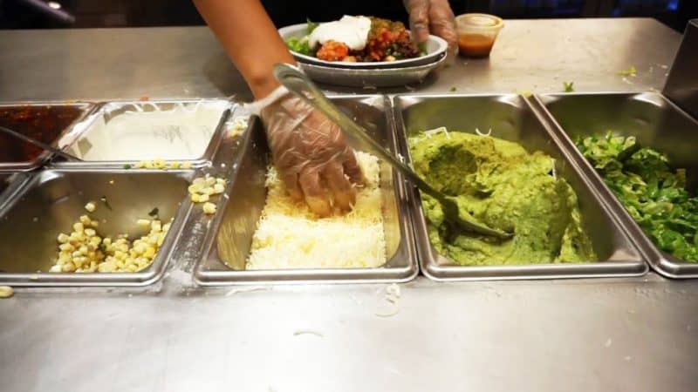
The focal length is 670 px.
**Guess the length of the bowl of food near [360, 43]. (in cm) Return JSON.**
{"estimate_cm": 21}

**Between the bowl of food near [360, 43] and the pan of guacamole near [499, 201], which is further from where the shot was taken? Return JSON.**
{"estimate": "bowl of food"}

**distance from the pan of guacamole near [499, 201] to the bowl of food near [360, 43] (cm)? Return JSON.**
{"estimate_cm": 31}

